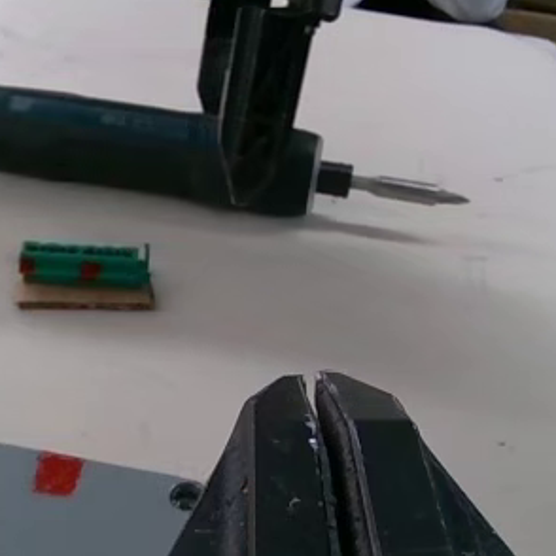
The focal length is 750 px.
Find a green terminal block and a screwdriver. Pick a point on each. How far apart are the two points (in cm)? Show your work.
Green terminal block: at (48, 263), depth ≈ 26.8 cm
Screwdriver: at (61, 137), depth ≈ 31.8 cm
Offset across the image ≈ 5.9 cm
Depth offset = 31.8 - 26.8 = 5.0 cm
Total distance = √(offset across the image² + depth offset²) = √(5.9² + 5.0²) = 7.7 cm
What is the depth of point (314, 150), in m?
0.314
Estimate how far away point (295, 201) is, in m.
0.321
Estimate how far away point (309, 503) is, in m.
0.067
